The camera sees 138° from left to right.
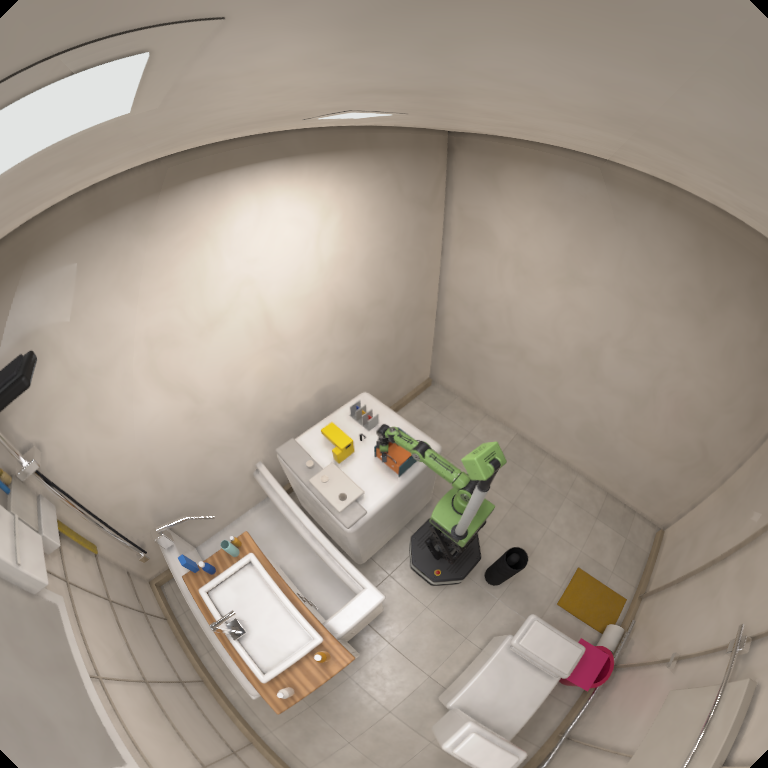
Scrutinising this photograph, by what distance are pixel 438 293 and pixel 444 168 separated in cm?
123.7

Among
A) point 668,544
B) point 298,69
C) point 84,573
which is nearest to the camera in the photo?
point 298,69

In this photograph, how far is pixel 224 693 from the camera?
1.360 meters

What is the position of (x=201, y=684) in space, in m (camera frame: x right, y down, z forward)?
(-1.326, 2.183, 1.300)

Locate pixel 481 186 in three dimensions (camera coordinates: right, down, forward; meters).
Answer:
(0.762, -1.544, 2.089)

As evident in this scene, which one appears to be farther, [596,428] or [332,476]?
[596,428]

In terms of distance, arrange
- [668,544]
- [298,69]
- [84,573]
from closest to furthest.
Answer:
[298,69] → [84,573] → [668,544]

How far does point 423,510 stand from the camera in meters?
2.608

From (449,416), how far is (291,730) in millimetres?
3302

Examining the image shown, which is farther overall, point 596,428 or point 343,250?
point 596,428

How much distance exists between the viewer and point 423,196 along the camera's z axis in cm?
214.7

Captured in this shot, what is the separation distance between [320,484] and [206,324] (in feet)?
3.698

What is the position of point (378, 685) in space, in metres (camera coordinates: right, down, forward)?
(-0.039, 2.123, 1.539)

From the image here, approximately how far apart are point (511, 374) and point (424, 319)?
991mm

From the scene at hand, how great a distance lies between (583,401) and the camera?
2398mm

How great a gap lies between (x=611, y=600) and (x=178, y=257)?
3824 millimetres

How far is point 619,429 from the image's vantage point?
2216 mm

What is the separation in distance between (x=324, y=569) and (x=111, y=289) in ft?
7.502

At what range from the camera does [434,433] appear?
3221mm

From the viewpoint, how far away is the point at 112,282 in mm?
1005

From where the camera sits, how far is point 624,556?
2054 mm

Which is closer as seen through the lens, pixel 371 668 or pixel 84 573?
pixel 84 573

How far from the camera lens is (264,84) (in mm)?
266
